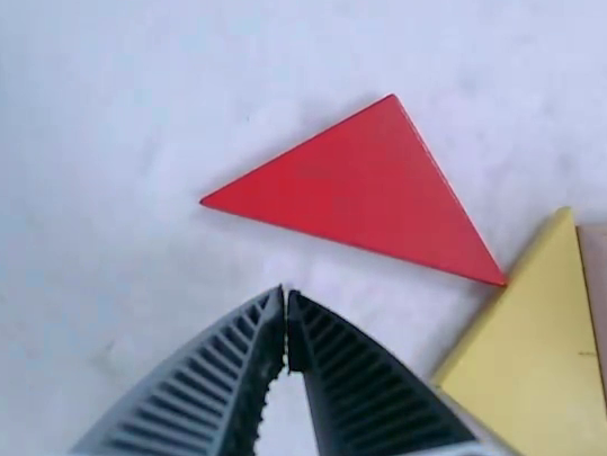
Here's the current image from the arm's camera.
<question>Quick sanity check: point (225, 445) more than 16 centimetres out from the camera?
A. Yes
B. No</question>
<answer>B</answer>
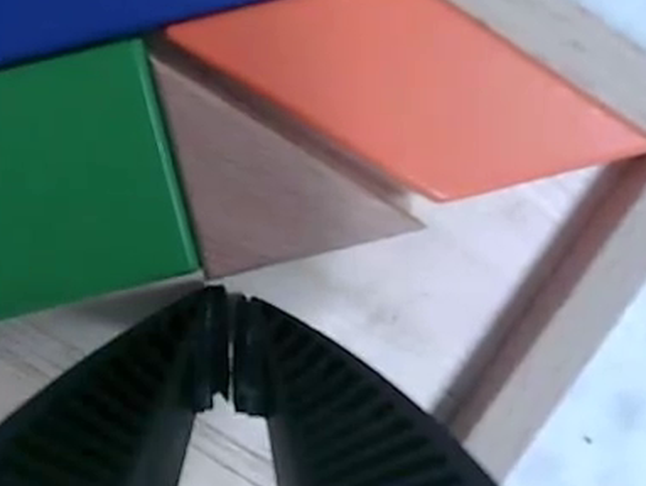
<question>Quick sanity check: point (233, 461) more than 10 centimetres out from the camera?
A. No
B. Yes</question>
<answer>B</answer>
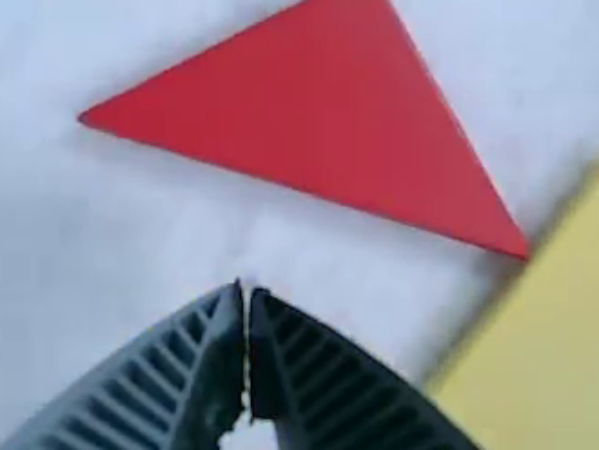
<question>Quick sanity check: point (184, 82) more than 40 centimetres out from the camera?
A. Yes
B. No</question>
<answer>B</answer>
